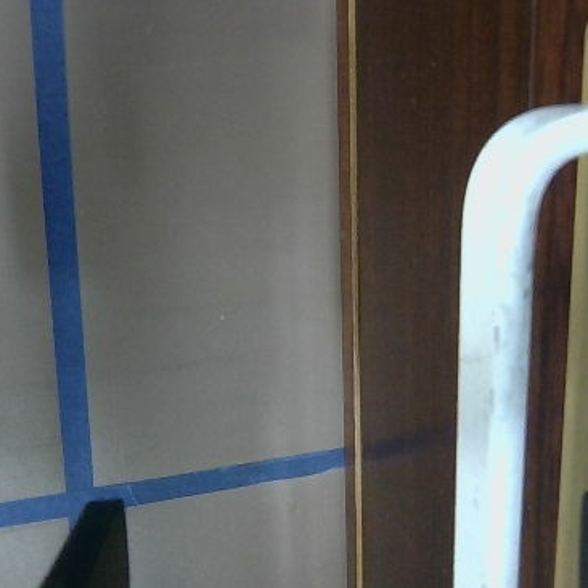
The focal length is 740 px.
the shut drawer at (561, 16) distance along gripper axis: 0.7 cm
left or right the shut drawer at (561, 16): right
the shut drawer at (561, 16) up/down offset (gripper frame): up 10.5 cm
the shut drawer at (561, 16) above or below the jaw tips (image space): above
